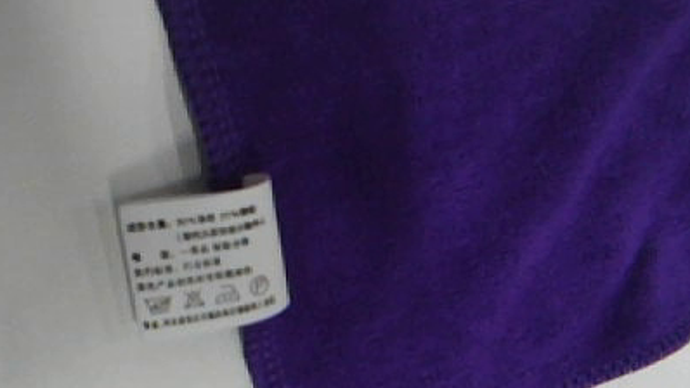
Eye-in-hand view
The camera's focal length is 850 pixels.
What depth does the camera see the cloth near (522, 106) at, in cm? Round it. Looks like 17 cm.
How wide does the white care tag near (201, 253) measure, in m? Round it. About 0.03 m.
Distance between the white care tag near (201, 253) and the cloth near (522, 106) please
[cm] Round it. Close to 8 cm.
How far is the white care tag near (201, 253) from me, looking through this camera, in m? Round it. I'd estimate 0.15 m.
